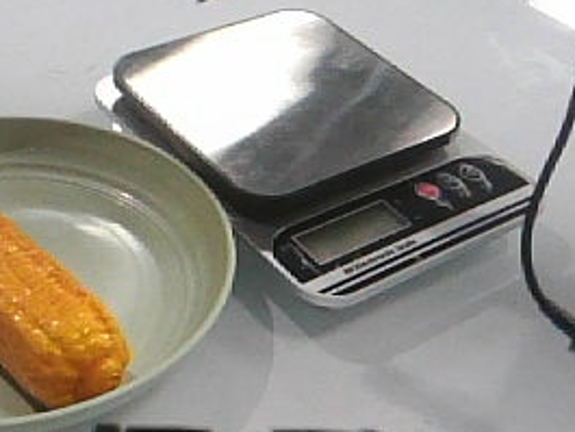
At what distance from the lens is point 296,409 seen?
16.69 inches

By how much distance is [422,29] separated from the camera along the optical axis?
2.261 ft

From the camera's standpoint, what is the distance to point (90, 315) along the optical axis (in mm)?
388

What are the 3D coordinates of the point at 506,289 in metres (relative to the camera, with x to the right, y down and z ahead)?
(0.101, 0.034, 0.495)

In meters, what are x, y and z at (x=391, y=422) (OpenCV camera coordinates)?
(0.041, 0.082, 0.424)

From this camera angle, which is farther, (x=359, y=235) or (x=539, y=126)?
(x=539, y=126)

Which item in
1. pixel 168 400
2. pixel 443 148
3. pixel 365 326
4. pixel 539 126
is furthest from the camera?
pixel 539 126

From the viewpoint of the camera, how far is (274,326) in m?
0.460

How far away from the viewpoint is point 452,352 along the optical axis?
458mm

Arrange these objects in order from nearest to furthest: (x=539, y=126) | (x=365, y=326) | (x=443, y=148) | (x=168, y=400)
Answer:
(x=168, y=400), (x=365, y=326), (x=443, y=148), (x=539, y=126)

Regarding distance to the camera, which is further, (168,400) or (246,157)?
(246,157)

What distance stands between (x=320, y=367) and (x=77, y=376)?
0.110 m

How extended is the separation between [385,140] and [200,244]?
0.107 m

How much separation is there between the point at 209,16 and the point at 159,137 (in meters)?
0.192

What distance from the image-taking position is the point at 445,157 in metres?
0.527

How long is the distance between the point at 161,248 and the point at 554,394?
18.0 cm

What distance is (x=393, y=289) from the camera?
48.7 cm

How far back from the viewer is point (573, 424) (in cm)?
43.2

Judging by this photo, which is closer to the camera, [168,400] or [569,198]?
[168,400]

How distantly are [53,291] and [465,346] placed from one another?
7.10 inches

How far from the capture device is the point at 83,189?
0.505 metres

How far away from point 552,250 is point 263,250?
151 mm

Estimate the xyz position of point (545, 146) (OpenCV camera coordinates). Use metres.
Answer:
(0.141, -0.038, 0.594)
